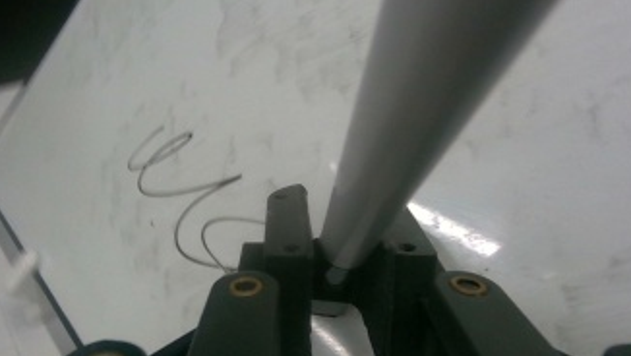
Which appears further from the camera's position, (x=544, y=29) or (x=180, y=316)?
(x=180, y=316)

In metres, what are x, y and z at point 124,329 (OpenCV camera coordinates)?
(-0.070, 0.056, 0.149)

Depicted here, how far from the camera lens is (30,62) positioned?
437 millimetres

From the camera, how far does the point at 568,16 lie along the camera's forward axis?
0.115m

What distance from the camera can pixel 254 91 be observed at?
0.160m

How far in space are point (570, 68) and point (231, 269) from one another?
0.363ft

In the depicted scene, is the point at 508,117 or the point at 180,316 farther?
the point at 180,316

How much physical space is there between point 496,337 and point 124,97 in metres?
0.193

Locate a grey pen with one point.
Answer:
[426,89]

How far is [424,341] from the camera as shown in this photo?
0.073 m

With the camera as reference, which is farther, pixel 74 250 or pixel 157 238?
pixel 74 250

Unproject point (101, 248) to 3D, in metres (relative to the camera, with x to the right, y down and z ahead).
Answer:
(-0.090, 0.030, 0.170)

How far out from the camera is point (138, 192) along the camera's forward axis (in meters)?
0.171

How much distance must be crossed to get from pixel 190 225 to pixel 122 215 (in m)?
0.040

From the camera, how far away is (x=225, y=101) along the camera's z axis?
16.6 cm

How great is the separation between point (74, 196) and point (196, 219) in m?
0.082

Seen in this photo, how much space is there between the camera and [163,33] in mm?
202

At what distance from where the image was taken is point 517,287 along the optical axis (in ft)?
0.323
